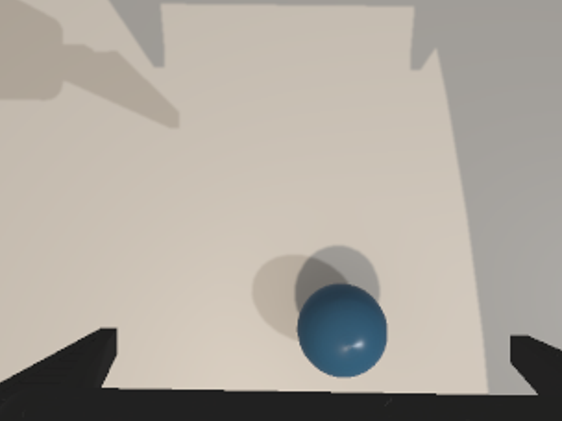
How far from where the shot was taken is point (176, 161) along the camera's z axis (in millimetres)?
290

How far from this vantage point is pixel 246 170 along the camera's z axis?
29.3 cm

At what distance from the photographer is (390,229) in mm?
301

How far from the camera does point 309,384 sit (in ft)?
1.024

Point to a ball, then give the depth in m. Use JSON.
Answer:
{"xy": [342, 331], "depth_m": 0.268}
